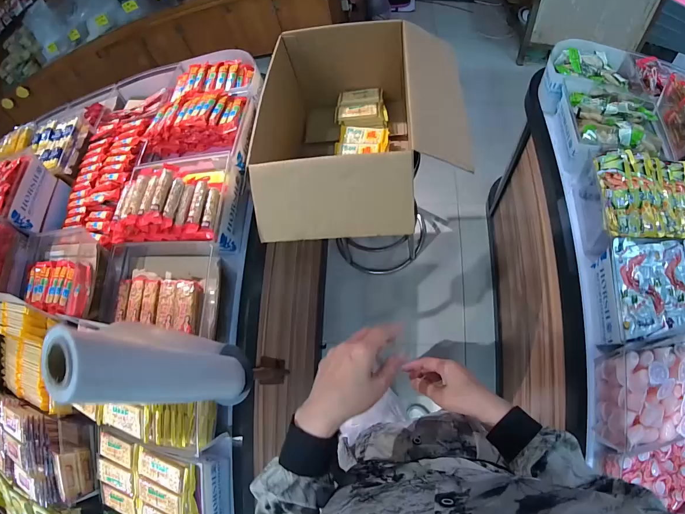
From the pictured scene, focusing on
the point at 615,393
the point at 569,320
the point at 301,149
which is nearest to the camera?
the point at 615,393

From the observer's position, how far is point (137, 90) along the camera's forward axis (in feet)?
3.240

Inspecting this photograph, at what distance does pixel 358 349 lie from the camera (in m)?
0.354

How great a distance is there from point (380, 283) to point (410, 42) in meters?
0.973

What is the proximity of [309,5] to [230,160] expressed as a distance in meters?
1.273

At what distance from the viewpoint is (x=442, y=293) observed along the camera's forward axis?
1.370 m

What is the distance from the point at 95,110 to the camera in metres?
0.918

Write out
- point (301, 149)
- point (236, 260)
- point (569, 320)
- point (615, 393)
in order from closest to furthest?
point (615, 393) → point (569, 320) → point (236, 260) → point (301, 149)

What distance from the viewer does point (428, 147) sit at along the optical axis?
1.913 ft

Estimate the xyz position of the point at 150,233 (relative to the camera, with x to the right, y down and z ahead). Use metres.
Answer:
(-0.409, -0.046, 0.680)

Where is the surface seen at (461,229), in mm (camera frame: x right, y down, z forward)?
(502, -117, 1458)

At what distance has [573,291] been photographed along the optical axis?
0.642 m

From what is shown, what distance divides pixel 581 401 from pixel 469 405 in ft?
1.235

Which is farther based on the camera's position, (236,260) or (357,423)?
(236,260)

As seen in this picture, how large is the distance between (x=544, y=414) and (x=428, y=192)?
3.393 ft

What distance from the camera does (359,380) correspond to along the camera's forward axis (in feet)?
1.099

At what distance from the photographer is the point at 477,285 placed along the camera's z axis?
53.48 inches

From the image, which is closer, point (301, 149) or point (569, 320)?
point (569, 320)

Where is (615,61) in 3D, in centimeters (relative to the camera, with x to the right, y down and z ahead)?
(76.8, -56.4, 68.3)

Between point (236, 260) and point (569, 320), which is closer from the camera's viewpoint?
point (569, 320)

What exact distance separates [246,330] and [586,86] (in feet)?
3.253

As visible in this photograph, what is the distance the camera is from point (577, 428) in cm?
55.7

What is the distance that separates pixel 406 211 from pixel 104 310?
703 mm
